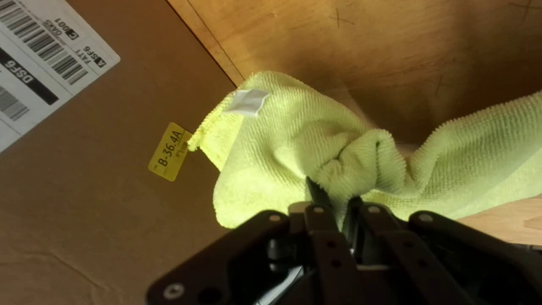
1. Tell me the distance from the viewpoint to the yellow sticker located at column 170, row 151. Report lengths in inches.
It's about 10 in away.
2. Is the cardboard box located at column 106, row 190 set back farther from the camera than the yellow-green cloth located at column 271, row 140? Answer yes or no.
Yes.
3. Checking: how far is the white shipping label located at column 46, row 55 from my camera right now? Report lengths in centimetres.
21 cm or so.
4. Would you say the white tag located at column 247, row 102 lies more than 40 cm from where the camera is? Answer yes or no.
No.
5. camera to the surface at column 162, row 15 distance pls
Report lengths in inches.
About 11 in.
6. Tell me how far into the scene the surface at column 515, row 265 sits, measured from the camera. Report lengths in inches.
It's 4 in away.
